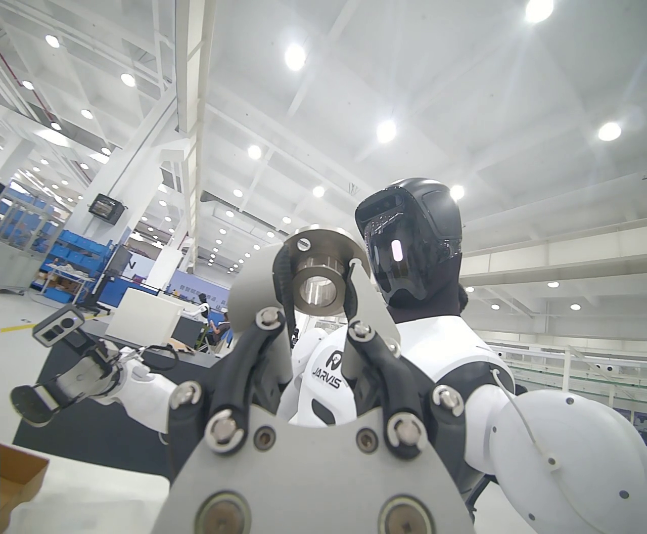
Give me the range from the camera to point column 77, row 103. 15.6 feet
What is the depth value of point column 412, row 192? 1.3 feet
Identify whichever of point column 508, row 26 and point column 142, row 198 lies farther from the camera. point column 142, row 198
